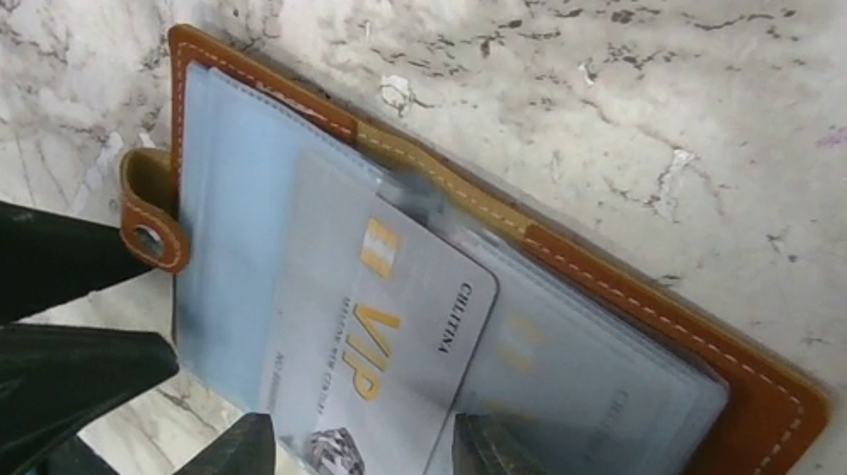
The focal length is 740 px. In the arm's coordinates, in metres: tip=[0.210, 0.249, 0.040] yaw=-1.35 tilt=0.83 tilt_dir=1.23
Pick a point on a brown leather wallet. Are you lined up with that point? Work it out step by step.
Brown leather wallet: at (772, 421)
Spot straight below the gripper: (421, 394)
Offset right in the image ≈ 0.067 m
Offset up in the image ≈ 0.019 m (measured parallel to the ground, though from here the point appears below the landing spot)
Image right, in the arm's axes = (cos(yaw), sin(yaw)) = (cos(-1.35), sin(-1.35)) = (0.219, -0.976)
Image up, in the arm's axes = (-sin(yaw), cos(yaw)) = (0.976, 0.219)
Move = offset right × image right + offset up × image up = 0.067 × (0.219, -0.976) + 0.019 × (0.976, 0.219) = (0.033, -0.061) m
Target = tip + move = (0.210, 0.249) + (0.033, -0.061) = (0.243, 0.188) m
Length of the move = √(0.033² + (-0.061)²) = 0.069 m
Lined up (within 0.02 m)? 0.069 ≥ 0.02, so no
